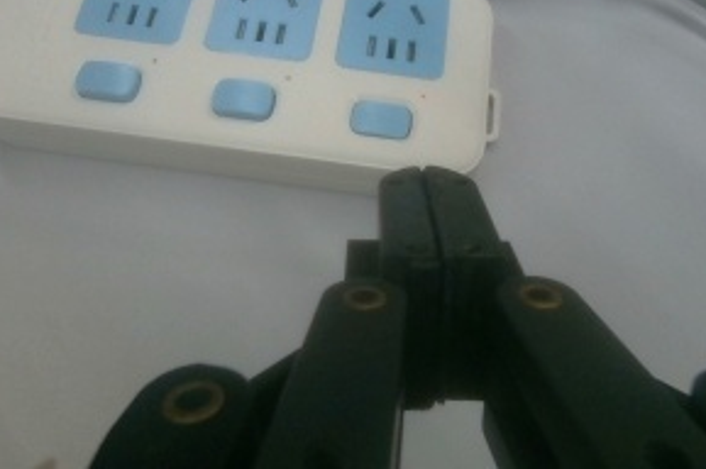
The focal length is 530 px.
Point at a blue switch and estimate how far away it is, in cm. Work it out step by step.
Position in the image: (108, 81)
Edges: (76, 81), (140, 81)
Size in the image = 140 - 76 = 64 px
True size ~ 1.9 cm
Depth = focal length * true size / size in the image = 530 * 1.9 / 64 = 15.7 cm
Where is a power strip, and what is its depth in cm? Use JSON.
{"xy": [240, 67], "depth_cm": 16.7}
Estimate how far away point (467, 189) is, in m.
0.107
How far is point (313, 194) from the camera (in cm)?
18.6
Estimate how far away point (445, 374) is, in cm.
8.1
